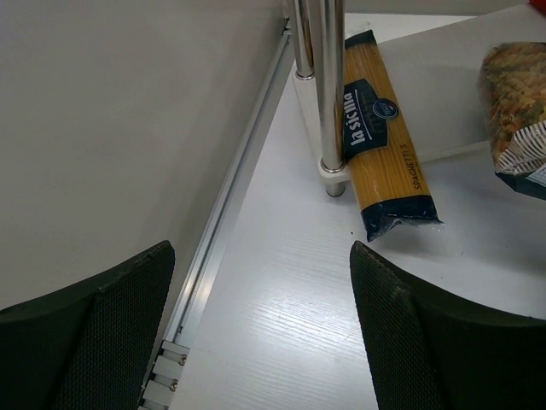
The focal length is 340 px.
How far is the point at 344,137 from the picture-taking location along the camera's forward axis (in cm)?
39.1

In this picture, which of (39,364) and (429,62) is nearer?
(39,364)

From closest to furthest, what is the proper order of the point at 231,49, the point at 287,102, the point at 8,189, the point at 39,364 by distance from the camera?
the point at 39,364
the point at 8,189
the point at 231,49
the point at 287,102

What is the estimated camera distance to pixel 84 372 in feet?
0.256

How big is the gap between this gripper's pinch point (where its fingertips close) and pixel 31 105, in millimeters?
224

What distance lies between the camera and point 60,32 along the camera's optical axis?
0.261 metres

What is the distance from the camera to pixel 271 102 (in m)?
0.570

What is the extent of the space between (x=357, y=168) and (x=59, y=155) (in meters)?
0.289

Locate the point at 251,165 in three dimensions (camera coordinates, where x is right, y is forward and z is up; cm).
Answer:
(-3.4, 52.1, 6.6)

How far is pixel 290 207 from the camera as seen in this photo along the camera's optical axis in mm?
463

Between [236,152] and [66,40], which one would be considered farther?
[236,152]

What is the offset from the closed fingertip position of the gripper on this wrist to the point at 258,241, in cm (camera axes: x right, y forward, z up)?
(-1.3, 30.0, -2.8)

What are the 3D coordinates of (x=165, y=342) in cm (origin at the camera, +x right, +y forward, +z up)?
(-13.6, 42.3, -17.0)

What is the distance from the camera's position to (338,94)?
0.962ft

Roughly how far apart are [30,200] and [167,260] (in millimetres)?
197

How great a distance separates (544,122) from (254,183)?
33.6cm

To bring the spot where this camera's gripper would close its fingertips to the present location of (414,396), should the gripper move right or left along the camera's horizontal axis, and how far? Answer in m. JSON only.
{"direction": "right", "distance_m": 0.040}

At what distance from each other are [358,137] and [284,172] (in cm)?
13.9

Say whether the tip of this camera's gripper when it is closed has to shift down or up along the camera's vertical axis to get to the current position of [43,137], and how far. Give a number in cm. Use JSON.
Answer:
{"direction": "up", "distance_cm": 7.3}

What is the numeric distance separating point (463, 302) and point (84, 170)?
12.61 inches

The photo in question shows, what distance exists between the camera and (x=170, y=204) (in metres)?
0.438

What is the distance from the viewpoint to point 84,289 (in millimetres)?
89

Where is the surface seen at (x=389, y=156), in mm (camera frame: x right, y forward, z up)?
(126, 362, 56)

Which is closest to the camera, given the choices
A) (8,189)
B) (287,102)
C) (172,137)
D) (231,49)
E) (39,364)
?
(39,364)

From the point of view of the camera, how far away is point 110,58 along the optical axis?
1.013 ft

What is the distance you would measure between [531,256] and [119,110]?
0.478 metres
